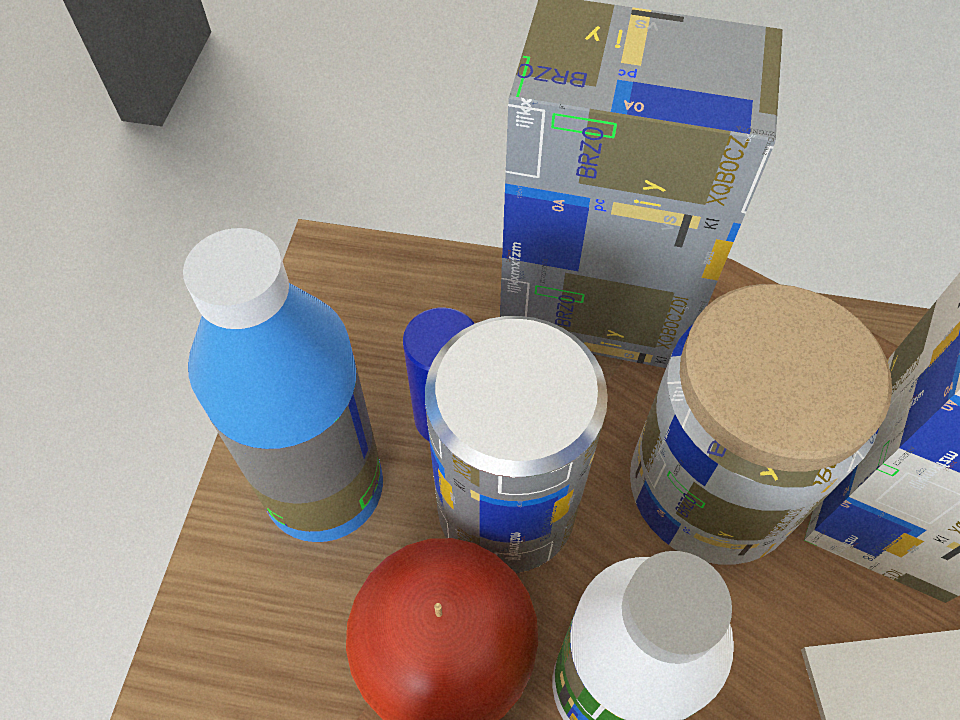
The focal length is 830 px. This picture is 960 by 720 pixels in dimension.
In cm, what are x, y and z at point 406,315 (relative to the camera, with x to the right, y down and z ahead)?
(-4.1, -2.5, 46.1)

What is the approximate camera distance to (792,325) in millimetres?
314

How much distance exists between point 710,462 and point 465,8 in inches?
73.98

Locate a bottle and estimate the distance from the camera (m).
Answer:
(646, 641), 0.239 m

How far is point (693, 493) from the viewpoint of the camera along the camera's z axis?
1.102ft

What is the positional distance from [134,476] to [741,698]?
1.21 m

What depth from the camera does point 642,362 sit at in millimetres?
442

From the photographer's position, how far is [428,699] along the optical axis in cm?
30.1

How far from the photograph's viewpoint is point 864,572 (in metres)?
0.39

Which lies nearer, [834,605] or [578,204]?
[578,204]

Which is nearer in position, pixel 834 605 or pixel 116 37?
pixel 834 605

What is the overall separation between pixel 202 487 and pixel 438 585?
0.16 m

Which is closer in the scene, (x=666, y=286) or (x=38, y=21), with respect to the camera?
(x=666, y=286)

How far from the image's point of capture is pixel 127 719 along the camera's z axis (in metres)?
0.35

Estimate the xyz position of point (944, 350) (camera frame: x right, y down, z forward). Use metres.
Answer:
(0.168, -0.003, 0.301)

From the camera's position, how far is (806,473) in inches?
11.85

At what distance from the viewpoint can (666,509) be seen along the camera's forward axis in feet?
1.20

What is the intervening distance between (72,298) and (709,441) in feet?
4.92
